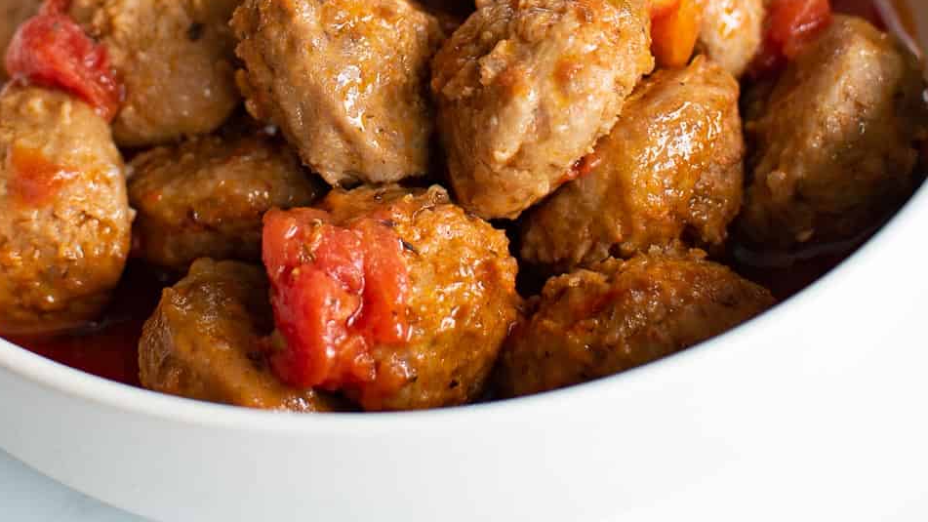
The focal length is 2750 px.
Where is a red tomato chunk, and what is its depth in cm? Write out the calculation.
Location: (334, 297)
Opposite edges: (319, 211), (345, 390)
Size in the image = sqrt((345 - 319)^2 + (390 - 211)^2) = 181 px
Actual size: about 2.9 cm
Depth = focal length * actual size / size in the image = 2750 * 2.9 / 181 = 44.1 cm
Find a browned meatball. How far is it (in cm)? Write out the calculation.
Location: (623, 320)
Opposite edges: (500, 362), (756, 285)
Size in the image = sqrt((756 - 500)^2 + (362 - 285)^2) = 267 px
Actual size: about 4.3 cm
Depth = focal length * actual size / size in the image = 2750 * 4.3 / 267 = 44.3 cm
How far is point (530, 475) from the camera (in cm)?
41.6
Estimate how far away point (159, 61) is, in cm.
48.9
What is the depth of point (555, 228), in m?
0.47
